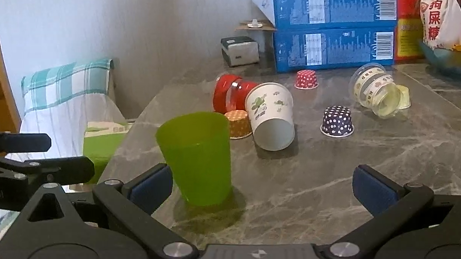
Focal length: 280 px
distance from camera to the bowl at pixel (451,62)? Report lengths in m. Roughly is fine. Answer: Depth: 0.50 m.
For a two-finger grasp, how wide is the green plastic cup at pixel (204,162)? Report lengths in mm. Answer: Probably around 63 mm.
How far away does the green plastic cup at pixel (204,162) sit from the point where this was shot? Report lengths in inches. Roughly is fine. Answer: Close to 10 in.
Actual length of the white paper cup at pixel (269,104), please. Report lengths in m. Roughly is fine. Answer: 0.10 m or so.
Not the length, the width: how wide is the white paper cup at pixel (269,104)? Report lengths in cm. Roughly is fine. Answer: I'd estimate 5 cm.
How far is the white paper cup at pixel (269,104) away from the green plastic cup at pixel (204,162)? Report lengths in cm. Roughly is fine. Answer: Around 14 cm.
